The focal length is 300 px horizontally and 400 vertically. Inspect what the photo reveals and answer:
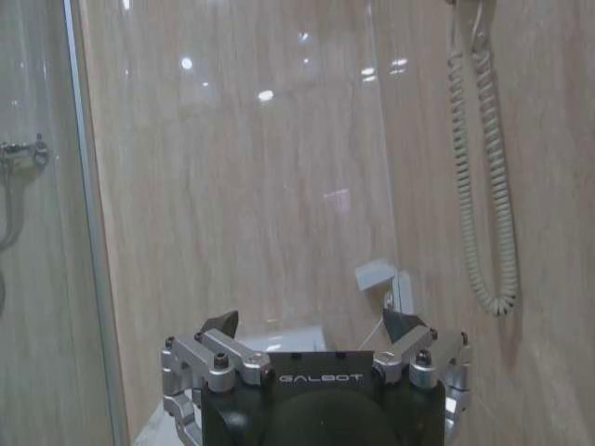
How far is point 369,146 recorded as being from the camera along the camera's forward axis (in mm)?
1069

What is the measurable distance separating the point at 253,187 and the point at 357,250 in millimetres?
413

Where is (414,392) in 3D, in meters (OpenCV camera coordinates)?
(0.046, 0.049, 0.122)

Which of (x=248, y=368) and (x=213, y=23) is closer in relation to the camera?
(x=248, y=368)

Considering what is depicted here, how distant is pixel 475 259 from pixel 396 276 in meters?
0.54

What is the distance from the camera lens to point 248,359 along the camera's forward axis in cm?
13.1

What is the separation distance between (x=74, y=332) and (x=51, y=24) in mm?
862

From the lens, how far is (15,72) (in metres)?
1.01

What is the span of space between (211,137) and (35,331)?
718 millimetres

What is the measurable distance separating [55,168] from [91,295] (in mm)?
376

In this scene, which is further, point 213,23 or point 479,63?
point 213,23

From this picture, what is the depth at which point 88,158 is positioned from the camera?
113.9 centimetres

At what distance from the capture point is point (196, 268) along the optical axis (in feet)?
3.71

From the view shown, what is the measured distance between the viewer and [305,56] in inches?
42.56

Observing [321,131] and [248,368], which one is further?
[321,131]

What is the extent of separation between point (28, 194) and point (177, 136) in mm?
493

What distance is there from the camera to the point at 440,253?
65.4cm

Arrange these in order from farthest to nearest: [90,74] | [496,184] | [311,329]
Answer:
1. [90,74]
2. [311,329]
3. [496,184]

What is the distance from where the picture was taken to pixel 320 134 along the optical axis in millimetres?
1083

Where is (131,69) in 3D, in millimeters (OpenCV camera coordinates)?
(-660, -467, 1169)

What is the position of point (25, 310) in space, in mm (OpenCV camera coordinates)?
(-831, 184, 904)

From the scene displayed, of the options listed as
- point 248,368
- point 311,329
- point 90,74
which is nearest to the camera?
point 248,368

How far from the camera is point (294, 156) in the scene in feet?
3.59
